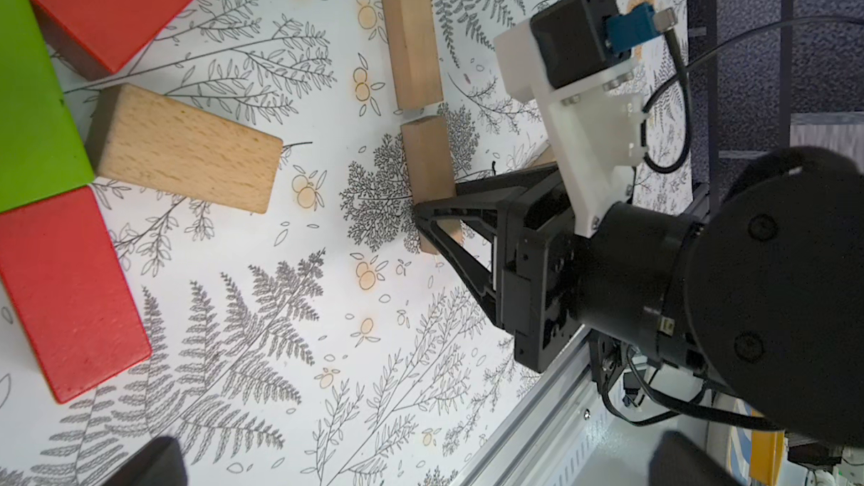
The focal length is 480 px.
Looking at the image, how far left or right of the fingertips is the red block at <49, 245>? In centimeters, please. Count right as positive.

-10.6

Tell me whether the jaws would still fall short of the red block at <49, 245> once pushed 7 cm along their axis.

no

